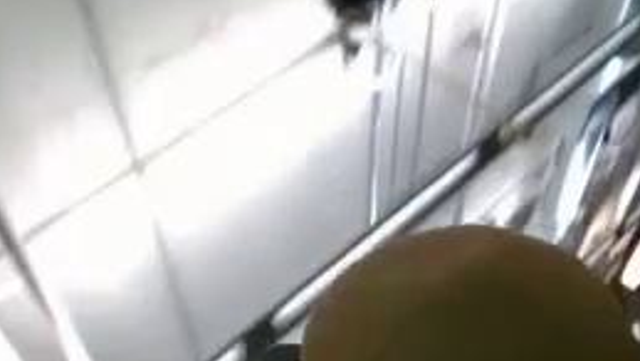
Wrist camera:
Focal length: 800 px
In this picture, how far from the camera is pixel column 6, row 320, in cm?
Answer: 291.4 cm or so.
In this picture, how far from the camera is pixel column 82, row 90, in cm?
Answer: 262.5 cm or so.
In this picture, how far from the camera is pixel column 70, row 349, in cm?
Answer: 316.5 cm or so.
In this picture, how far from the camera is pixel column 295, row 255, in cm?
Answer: 388.5 cm or so.
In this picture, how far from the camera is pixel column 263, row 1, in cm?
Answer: 293.3 cm or so.
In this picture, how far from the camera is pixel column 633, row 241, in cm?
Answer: 586.3 cm or so.
